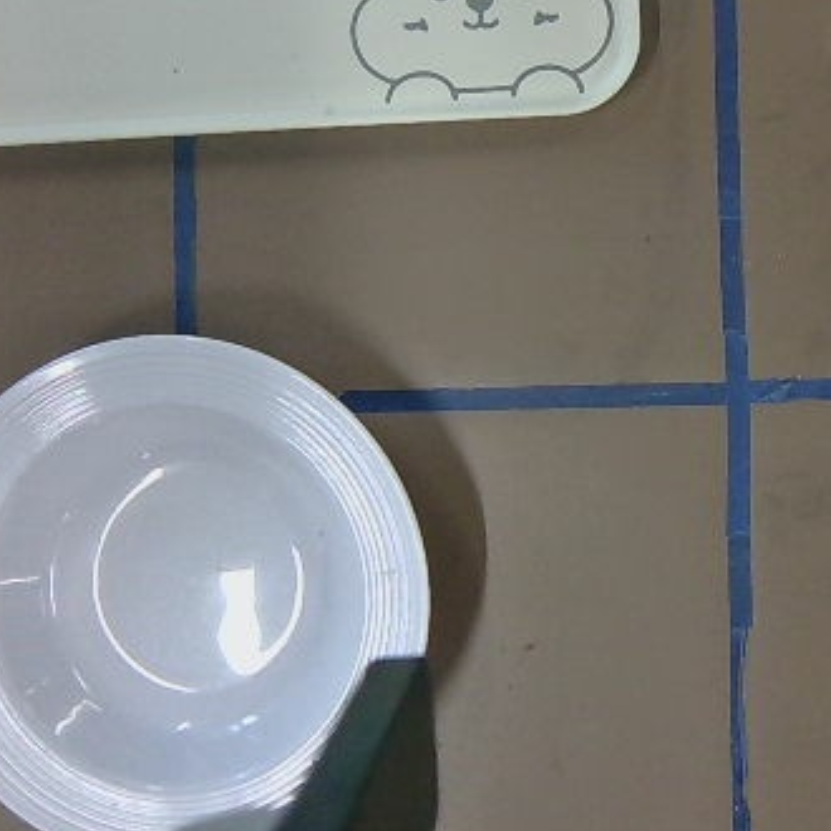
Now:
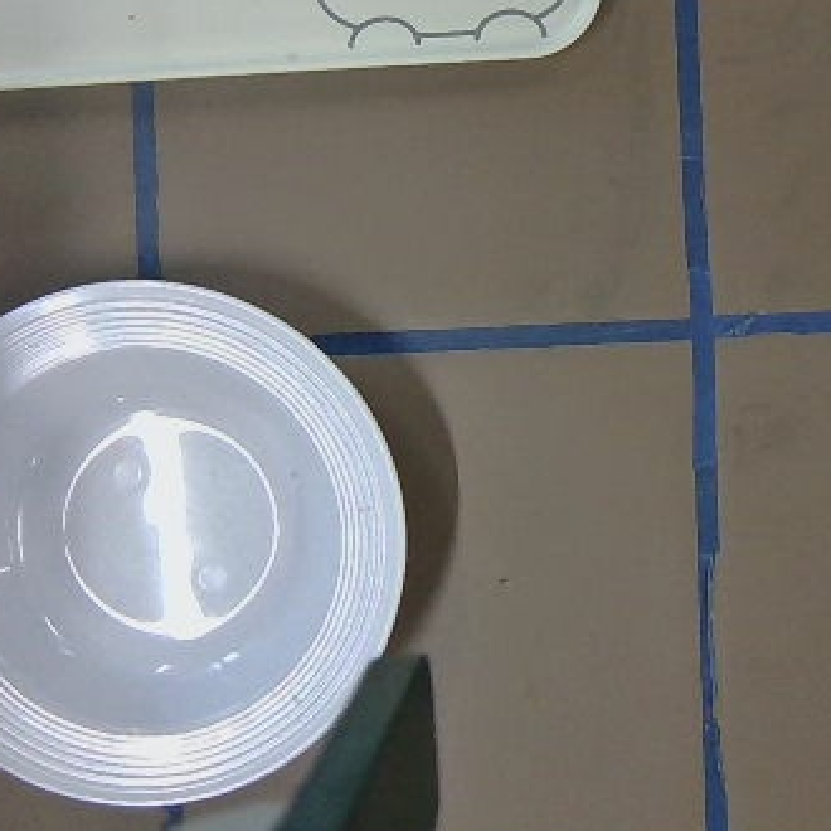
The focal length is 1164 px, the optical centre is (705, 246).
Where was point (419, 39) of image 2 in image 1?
[456, 94]
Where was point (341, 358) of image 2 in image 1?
[369, 416]
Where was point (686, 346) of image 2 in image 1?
[721, 411]
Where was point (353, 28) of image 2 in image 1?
[391, 83]
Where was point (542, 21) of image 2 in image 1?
[580, 77]
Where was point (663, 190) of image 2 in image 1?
[700, 249]
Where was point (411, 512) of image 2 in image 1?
[437, 573]
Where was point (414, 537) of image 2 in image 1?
[439, 599]
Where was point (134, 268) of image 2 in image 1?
[172, 323]
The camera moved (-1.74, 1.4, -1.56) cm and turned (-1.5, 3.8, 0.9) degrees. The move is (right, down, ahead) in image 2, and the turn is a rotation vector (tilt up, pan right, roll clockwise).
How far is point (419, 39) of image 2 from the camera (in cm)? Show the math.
In image 1: (456, 94)
Lens distortion: small
With the camera's turn undone = (456, 94) rotated by (1.5, -3.8, -0.9) degrees = (370, 65)
Shift in x = 370 - 419 = -49 px
Pixels from centre = 370 - 705 = -335 px
Depth = (focal length × move right - pixels from centre × move ahead) / shift = (1164 × (-1.74) - (-335) × (-1.56)) / (-49) = (-2025.36 - 522.6) / (-49) = -2547.96 / (-49) = 52.0 cm
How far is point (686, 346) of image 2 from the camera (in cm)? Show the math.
In image 1: (721, 411)
Lens distortion: small
With the camera's turn undone = (721, 411) rotated by (1.5, -3.8, -0.9) degrees = (646, 381)
Shift in x = 646 - 686 = -40 px
Pixels from centre = 646 - 705 = -59 px
Depth = (focal length × move right - pixels from centre × move ahead) / shift = (1164 × (-1.74) - (-59) × (-1.56)) / (-40) = (-2025.36 - 92.04) / (-40) = -2117.4 / (-40) = 52.9 cm
